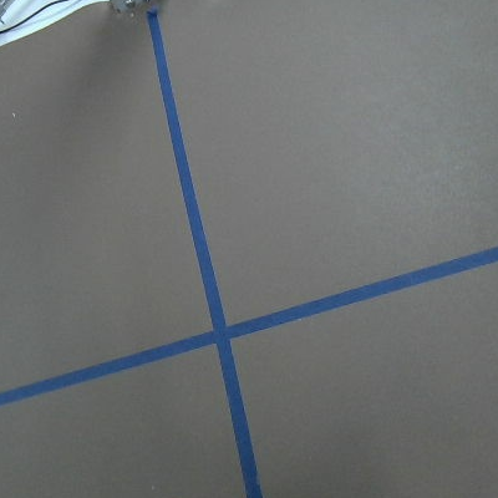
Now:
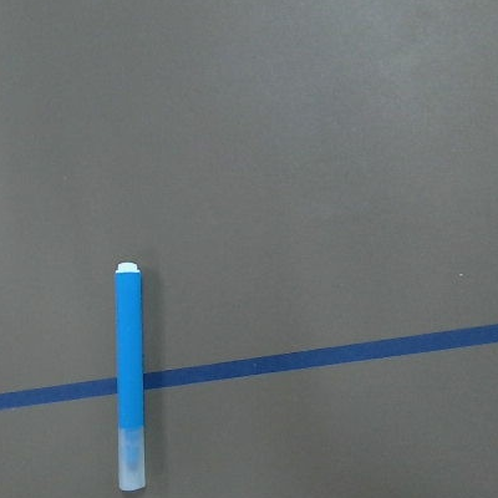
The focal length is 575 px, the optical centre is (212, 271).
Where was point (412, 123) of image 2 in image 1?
out of view
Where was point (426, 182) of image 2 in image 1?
out of view
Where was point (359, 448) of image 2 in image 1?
out of view
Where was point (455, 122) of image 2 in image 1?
out of view
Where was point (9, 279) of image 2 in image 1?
[280, 223]
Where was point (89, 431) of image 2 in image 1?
[374, 326]
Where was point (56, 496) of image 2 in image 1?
[353, 387]
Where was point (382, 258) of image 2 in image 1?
out of view
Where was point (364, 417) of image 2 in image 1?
out of view
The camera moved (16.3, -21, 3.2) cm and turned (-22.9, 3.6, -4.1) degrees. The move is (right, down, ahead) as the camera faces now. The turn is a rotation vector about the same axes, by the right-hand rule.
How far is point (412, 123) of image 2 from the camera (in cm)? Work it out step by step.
Match in image 1: out of view, so can't triangulate
Estimated depth ≈ 32.6 cm
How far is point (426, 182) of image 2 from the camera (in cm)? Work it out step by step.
Match in image 1: out of view, so can't triangulate
Estimated depth ≈ 32.3 cm
